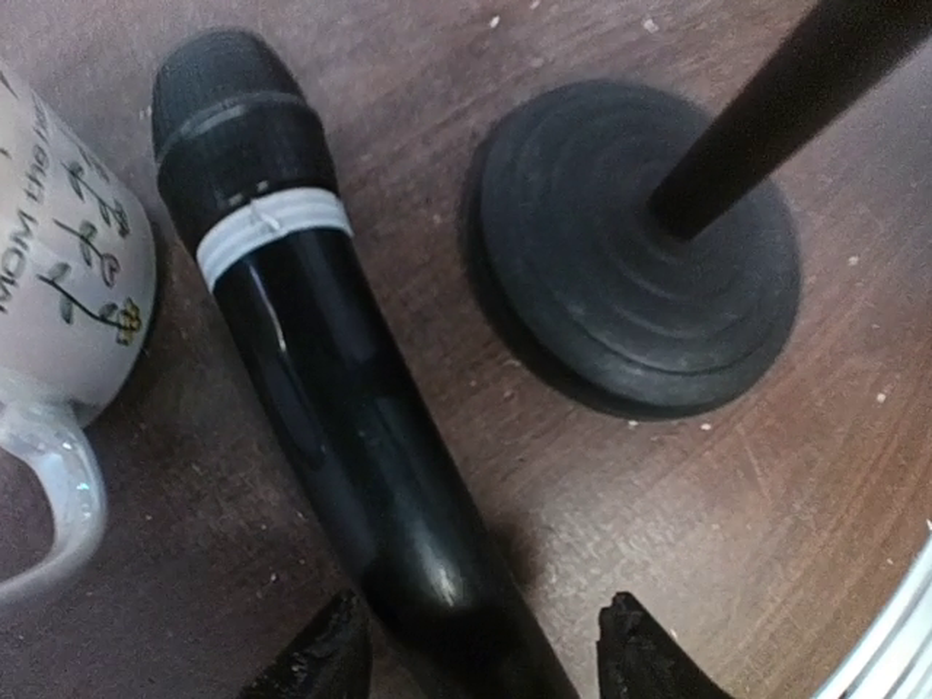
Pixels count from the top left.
Input: With x increasing rightward, is the step dx from the image centre to the mug positive?
Output: no
Input: Were this image turned on its side clockwise, would the mug be shown below or above the black microphone?
Output: above
Input: If this photo were printed as a transparency, would the black microphone appear on the left or right when viewed face-down?
Output: right
